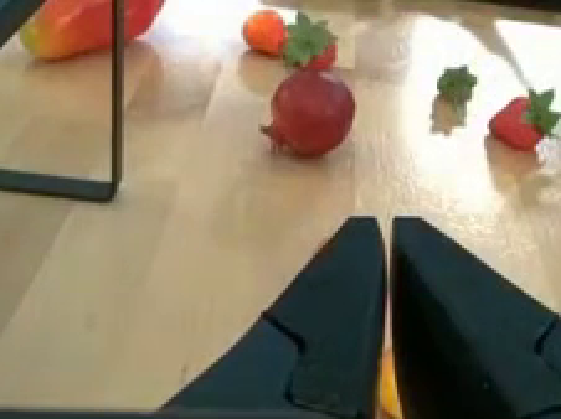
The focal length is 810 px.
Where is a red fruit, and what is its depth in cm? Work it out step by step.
Location: (311, 102)
Endpoints: (295, 156), (325, 74)
Apparent size = √((325 − 295)² + (156 − 74)²) = 87 px
True size ≈ 4.9 cm
Depth = focal length × true size / apparent size = 810 × 4.9 / 87 = 45.6 cm
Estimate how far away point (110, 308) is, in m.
0.335
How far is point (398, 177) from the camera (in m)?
0.457
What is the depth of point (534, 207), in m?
0.446
